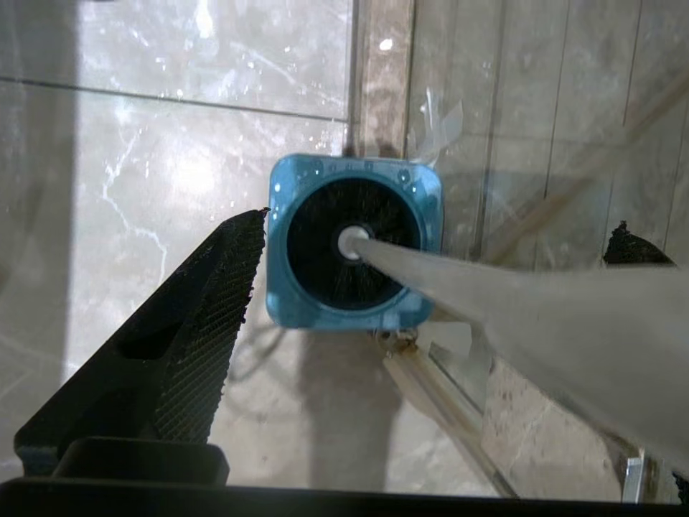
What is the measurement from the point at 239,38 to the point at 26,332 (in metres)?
0.302

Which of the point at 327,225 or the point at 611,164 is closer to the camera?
the point at 327,225

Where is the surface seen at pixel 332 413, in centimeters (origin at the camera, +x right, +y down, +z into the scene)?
(-1.1, 15.4, 46.7)

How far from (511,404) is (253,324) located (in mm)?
284

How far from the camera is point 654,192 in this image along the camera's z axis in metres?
0.463

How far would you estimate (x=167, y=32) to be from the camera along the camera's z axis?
0.387 m

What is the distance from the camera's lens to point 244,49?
1.281ft

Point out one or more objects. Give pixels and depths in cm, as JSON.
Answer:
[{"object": "square blue holder", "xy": [354, 240], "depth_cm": 26.3}]

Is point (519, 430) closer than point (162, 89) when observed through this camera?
Yes

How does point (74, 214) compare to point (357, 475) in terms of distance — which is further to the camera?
point (357, 475)

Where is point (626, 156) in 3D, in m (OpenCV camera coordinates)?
(0.290, -0.105, 0.447)

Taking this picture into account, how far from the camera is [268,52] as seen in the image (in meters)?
0.392

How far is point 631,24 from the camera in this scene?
419mm

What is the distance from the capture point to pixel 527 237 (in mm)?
445

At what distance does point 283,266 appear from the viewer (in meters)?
0.261

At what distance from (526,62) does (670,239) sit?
261 millimetres

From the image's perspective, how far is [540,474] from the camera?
0.566 ft

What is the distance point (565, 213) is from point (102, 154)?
42.4cm
